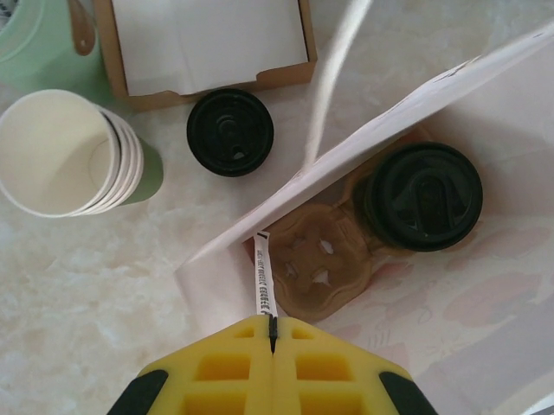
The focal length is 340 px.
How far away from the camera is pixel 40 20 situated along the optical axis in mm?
253

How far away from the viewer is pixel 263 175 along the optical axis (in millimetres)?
388

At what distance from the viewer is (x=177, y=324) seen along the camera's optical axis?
0.391m

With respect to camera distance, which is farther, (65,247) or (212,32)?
(65,247)

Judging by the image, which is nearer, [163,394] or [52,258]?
[163,394]

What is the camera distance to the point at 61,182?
287 millimetres

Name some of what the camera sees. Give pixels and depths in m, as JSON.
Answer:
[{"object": "brown carrier", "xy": [316, 269], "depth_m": 0.377}]

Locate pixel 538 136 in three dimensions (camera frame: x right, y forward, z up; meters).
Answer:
(0.164, 0.207, 0.046)

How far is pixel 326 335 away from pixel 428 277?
228 millimetres

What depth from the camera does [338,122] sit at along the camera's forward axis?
38.6cm

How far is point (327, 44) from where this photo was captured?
1.264 ft

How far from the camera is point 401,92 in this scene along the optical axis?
0.385 metres

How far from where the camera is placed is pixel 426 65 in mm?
384

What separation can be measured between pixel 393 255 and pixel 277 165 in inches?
6.23

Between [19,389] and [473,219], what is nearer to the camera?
[473,219]

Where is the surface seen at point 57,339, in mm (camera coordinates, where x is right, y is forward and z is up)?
(-249, 393, -151)

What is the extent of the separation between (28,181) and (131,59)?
18.6 cm

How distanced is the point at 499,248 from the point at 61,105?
0.334 meters
